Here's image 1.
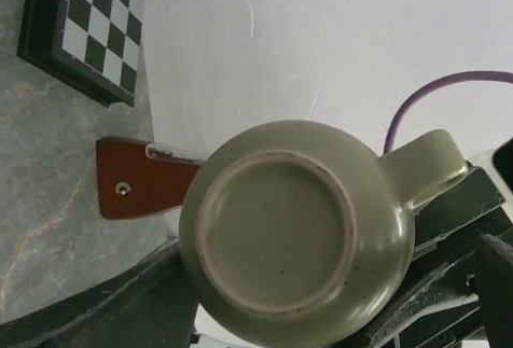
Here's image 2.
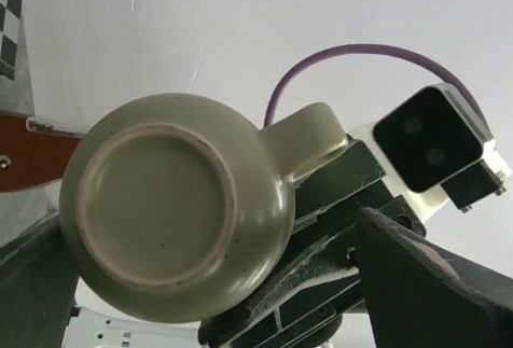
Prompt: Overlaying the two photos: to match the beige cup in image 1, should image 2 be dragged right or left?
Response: Right

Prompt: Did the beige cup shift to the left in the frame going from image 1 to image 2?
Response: Yes

